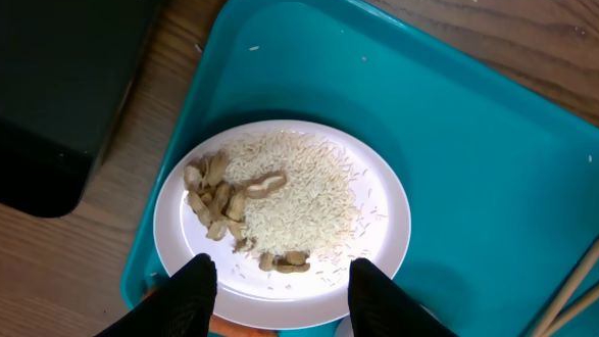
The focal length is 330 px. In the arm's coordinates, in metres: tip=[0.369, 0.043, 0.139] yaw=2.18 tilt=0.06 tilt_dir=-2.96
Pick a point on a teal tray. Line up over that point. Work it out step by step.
Teal tray: at (499, 161)
Where the gripper would land: (277, 128)
Error right in the picture ~ 0.162 m
Error up in the picture ~ -0.029 m
Picture right, in the arm's axes = (cos(yaw), sin(yaw)) = (cos(2.18), sin(2.18)) = (-0.572, 0.820)
Picture up, in the arm's axes = (-sin(yaw), cos(yaw)) = (-0.820, -0.572)
Move = error right * picture right + error up * picture up = 0.162 * (-0.572, 0.820) + (-0.029) * (-0.820, -0.572) = (-0.069, 0.149) m
New position = tip + move = (0.369, 0.043) + (-0.069, 0.149) = (0.300, 0.192) m
Length of the move = sqrt((-0.069)**2 + 0.149**2) = 0.164 m
Lined up before the move (within 0.02 m)? 0.164 >= 0.02, so no
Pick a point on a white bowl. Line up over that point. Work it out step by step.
White bowl: at (272, 300)
Where the gripper would land: (277, 128)
Error right in the picture ~ -0.003 m
Error up in the picture ~ -0.160 m
Picture right, in the arm's axes = (cos(yaw), sin(yaw)) = (cos(2.18), sin(2.18)) = (-0.572, 0.820)
Picture up, in the arm's axes = (-sin(yaw), cos(yaw)) = (-0.820, -0.572)
Move = error right * picture right + error up * picture up = -0.003 * (-0.572, 0.820) + (-0.160) * (-0.820, -0.572) = (0.133, 0.089) m
New position = tip + move = (0.369, 0.043) + (0.133, 0.089) = (0.502, 0.132) m
Length of the move = sqrt(0.133**2 + 0.089**2) = 0.160 m
Lined up before the move (within 0.02 m)? 0.160 >= 0.02, so no
